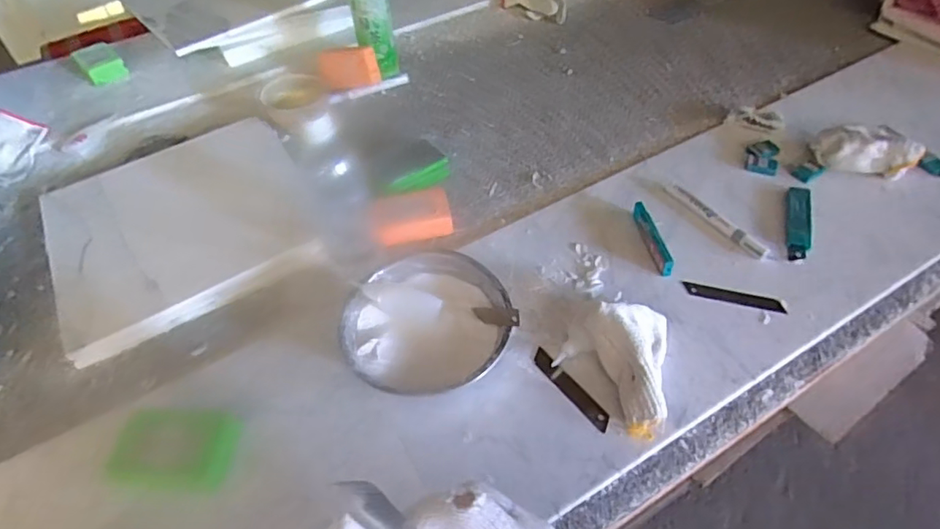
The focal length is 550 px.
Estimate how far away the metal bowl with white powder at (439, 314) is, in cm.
54.8
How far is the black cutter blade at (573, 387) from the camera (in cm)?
52.0
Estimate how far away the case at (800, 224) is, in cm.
63.7
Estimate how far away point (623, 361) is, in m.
0.487
